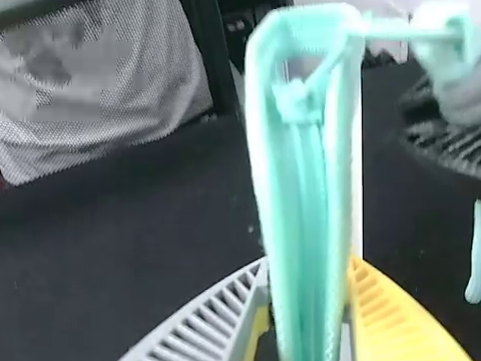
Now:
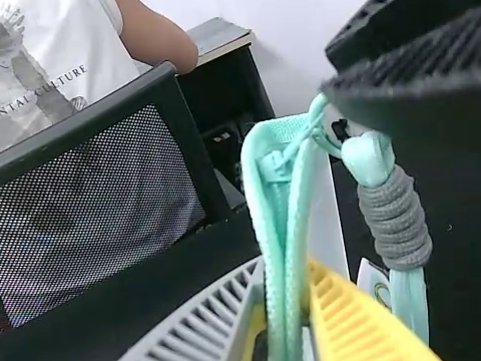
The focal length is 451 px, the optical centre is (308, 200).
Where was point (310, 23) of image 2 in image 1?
out of view
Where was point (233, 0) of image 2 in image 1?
out of view
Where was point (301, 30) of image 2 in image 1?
out of view
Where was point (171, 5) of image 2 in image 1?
out of view
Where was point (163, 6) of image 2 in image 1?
out of view
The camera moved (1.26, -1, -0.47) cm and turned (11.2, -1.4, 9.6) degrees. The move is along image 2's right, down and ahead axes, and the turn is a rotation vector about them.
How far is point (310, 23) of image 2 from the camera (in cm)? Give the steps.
Match in image 1: out of view, so can't triangulate
Estimated depth ≈ 151.9 cm
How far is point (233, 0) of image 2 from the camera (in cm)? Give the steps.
Match in image 1: out of view, so can't triangulate
Estimated depth ≈ 150.8 cm
